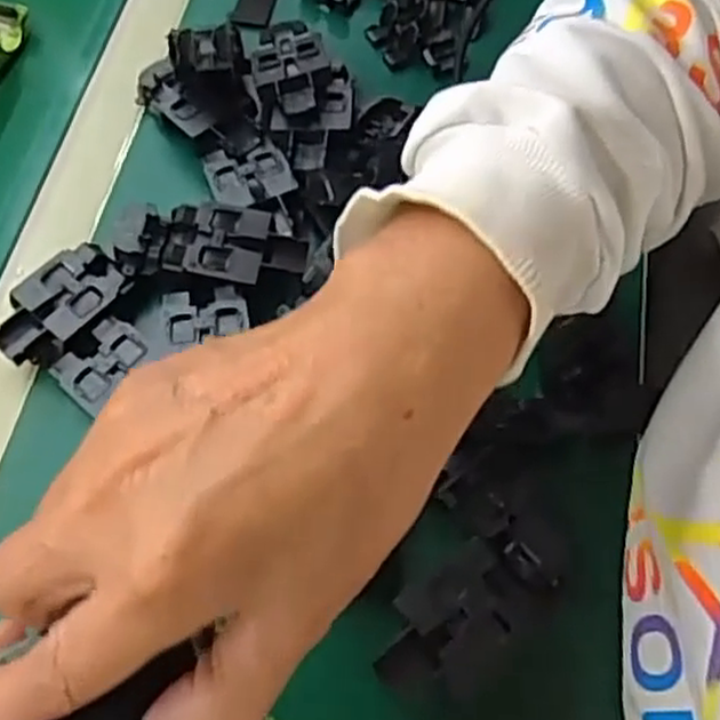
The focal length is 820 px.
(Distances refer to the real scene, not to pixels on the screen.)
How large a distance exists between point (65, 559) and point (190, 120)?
303mm

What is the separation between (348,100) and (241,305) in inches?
5.37

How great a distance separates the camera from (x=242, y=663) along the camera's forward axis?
215 millimetres

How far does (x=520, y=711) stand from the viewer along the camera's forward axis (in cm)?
38.1

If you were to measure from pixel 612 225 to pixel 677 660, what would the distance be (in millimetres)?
180

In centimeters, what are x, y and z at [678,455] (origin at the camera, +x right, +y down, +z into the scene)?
(11.8, 3.4, 32.2)

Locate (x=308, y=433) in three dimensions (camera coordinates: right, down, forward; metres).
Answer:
(-0.013, 0.017, 0.200)

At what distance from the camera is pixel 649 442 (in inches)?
13.48

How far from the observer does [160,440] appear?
201 millimetres

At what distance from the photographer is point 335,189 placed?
1.332 feet

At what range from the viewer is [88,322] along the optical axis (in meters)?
0.402

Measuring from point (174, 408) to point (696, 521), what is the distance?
199mm

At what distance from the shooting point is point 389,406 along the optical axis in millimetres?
206

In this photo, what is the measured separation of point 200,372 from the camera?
218 millimetres

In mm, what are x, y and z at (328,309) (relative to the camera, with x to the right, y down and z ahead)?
(-9, -15, 221)

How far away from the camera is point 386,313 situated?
21.6 centimetres

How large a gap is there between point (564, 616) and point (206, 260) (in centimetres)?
23.4
